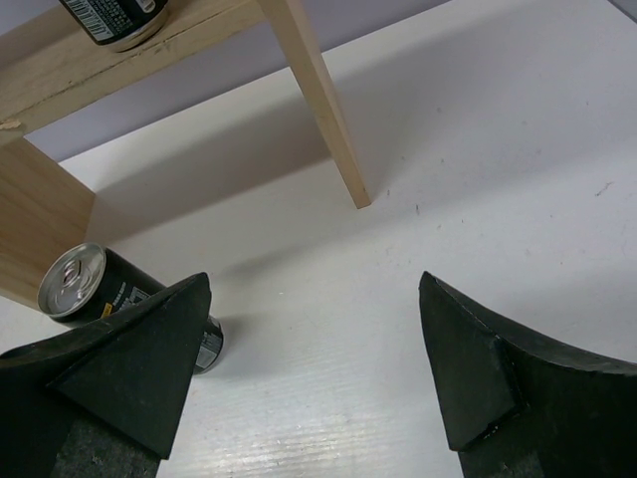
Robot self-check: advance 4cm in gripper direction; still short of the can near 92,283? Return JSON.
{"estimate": true}
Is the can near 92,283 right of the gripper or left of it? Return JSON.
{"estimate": "left"}
